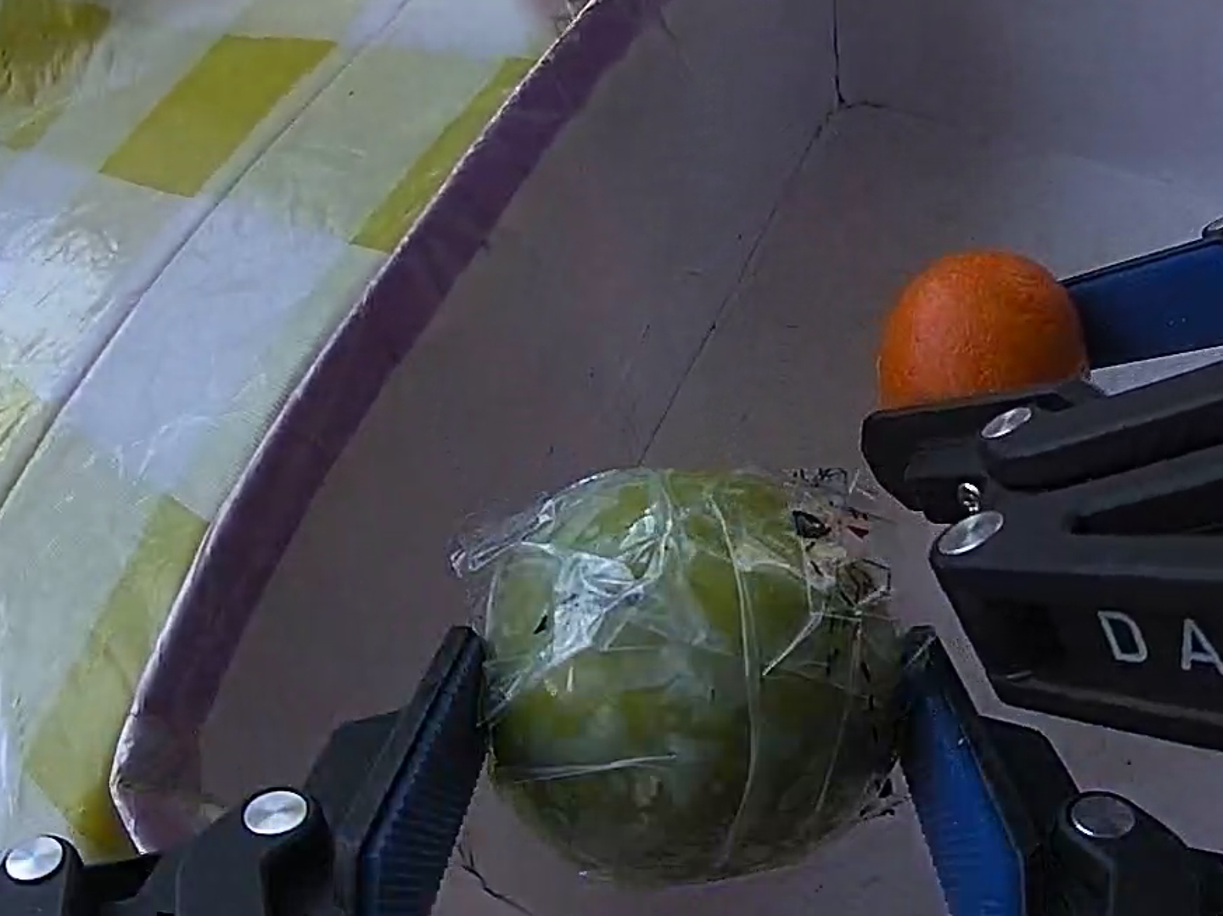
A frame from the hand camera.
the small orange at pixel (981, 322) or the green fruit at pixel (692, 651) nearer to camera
green fruit
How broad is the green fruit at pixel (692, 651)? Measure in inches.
2.0
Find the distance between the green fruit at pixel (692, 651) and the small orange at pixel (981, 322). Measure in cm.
7.7
